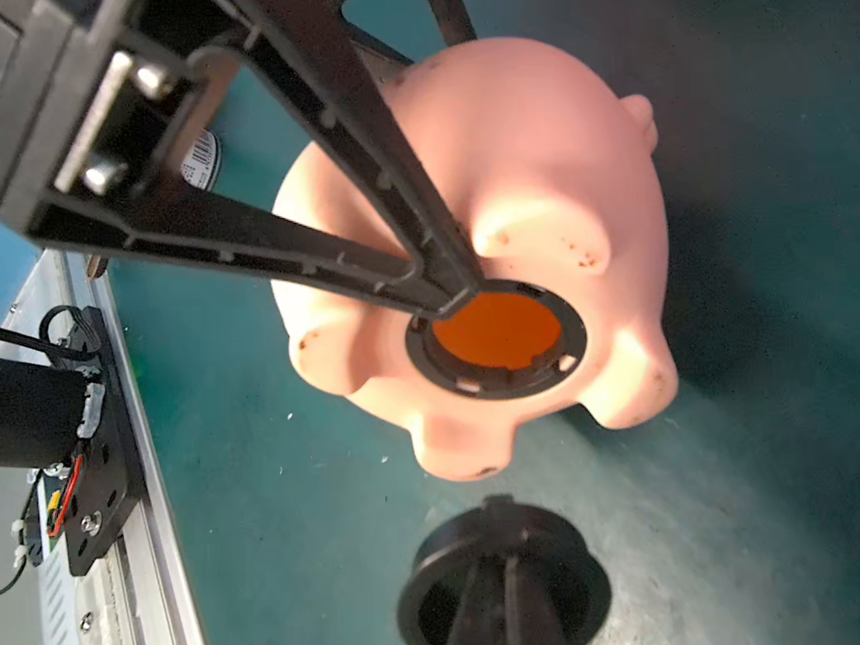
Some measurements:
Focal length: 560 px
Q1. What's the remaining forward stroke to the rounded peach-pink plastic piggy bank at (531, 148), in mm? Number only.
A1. 63

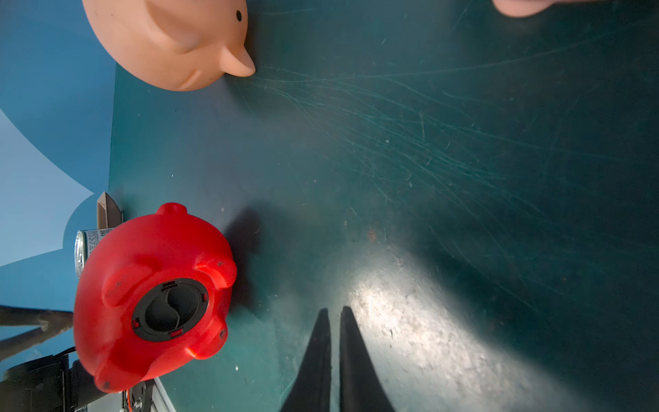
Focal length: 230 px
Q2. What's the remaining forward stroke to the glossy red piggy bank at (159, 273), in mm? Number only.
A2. 49

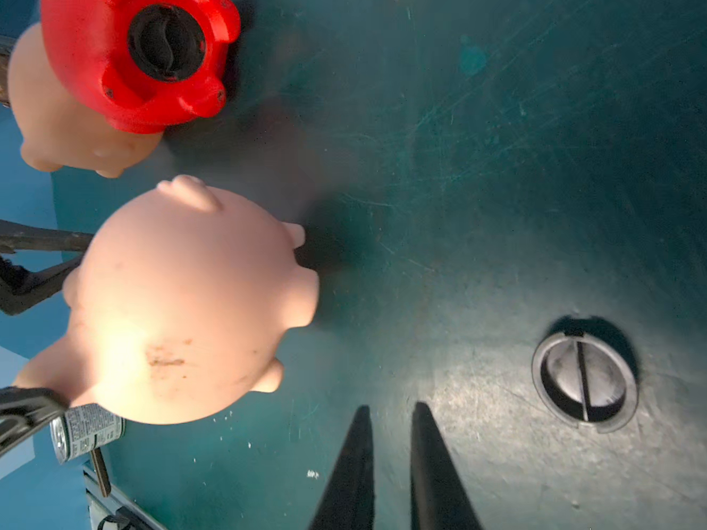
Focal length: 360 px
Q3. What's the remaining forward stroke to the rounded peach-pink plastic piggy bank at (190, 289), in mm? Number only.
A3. 63

